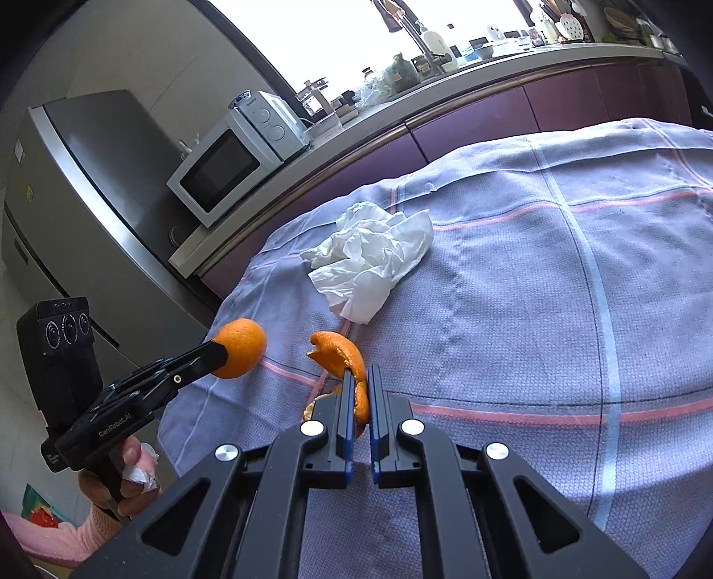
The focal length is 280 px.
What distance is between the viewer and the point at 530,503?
45 mm

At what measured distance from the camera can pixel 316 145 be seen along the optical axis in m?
0.634

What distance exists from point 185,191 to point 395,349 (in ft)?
3.113

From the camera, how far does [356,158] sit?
56.0 centimetres

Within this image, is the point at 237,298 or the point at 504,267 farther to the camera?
the point at 237,298

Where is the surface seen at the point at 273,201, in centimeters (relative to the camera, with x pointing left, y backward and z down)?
(20.9, -61.9, -26.4)

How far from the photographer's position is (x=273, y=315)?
0.928ft

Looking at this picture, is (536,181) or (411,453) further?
(536,181)

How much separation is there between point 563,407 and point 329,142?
2.053 feet

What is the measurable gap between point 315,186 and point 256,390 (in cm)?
52.9

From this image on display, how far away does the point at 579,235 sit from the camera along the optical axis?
129 mm

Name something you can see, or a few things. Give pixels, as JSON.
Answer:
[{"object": "steel fridge", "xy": [89, 187]}]

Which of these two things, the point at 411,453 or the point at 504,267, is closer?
the point at 411,453

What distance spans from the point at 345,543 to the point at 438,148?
0.690m

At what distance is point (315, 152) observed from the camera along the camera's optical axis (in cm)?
54.3

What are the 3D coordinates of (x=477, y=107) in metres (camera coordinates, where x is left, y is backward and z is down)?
(-0.280, -0.469, -0.473)

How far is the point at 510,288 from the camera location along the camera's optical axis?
14.3cm

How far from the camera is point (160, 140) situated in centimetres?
81.1
